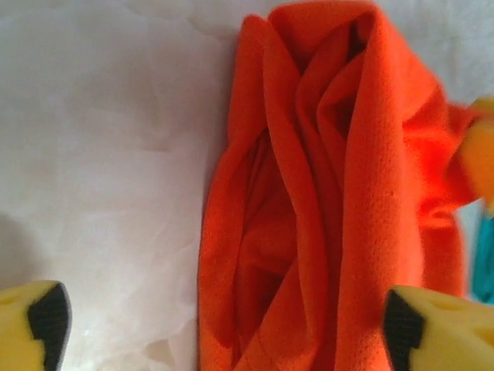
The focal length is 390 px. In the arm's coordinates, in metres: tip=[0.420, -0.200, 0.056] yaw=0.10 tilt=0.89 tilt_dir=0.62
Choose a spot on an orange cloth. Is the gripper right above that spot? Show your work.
Orange cloth: pixel (288, 242)
Going straight down, the gripper lands at: (133, 265)
Error right in the image ≈ 0.043 m
Error up in the image ≈ 0.005 m
Image right, in the arm's axes = (cos(yaw), sin(yaw)) = (cos(0.10), sin(0.10)) = (0.995, 0.100)
Image up, in the arm's axes = (-sin(yaw), cos(yaw)) = (-0.100, 0.995)
Move = error right * image right + error up * image up = 0.043 * (0.995, 0.100) + 0.005 * (-0.100, 0.995) = (0.042, 0.009) m
New position = tip + move = (0.420, -0.200) + (0.042, 0.009) = (0.462, -0.191) m
Length of the move = sqrt(0.042^2 + 0.009^2) = 0.043 m
Lined up (within 0.02 m)? 0.043 >= 0.02, so no
